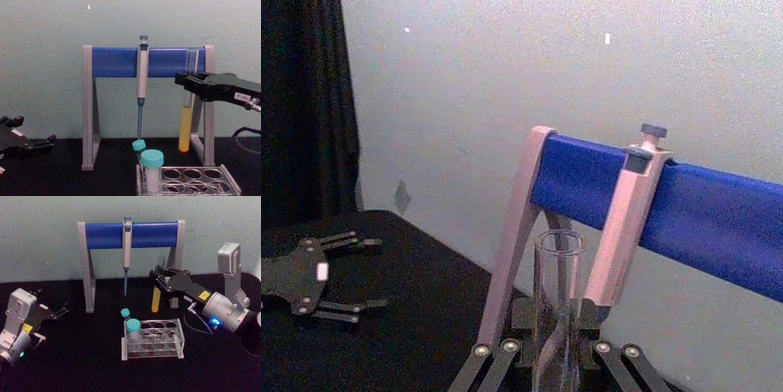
Next, the distance between the surface at x=636, y=53 and the tube seen at x=557, y=295. Roughly is fine. Answer: roughly 36 cm
Is the surface at x=306, y=252 farther from the camera than the tube seen at x=557, y=295, or is it the other way around? Answer: the surface at x=306, y=252
What's the camera's distance to the surface at x=502, y=131? Roughly is fine. Answer: roughly 61 cm
Which object, the surface at x=636, y=53 or the surface at x=361, y=173, has more distance to the camera? Answer: the surface at x=361, y=173
Please compute the straight-line distance between the surface at x=610, y=33 and the surface at x=667, y=370. Roughly is fine. Answer: roughly 38 cm
Measure the surface at x=361, y=173 to the surface at x=306, y=252, straight line. Roughly is fine. Answer: roughly 64 cm
The surface at x=667, y=370 or the surface at x=270, y=82: which one is farther away from the camera? Answer: the surface at x=270, y=82
